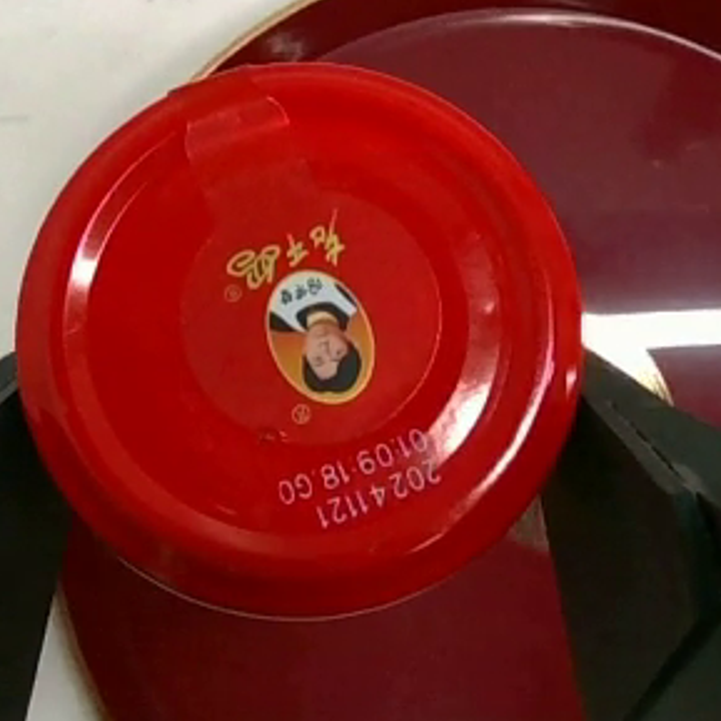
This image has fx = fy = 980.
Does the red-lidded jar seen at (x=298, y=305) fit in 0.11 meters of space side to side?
yes
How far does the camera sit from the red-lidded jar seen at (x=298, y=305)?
approximately 111 millimeters
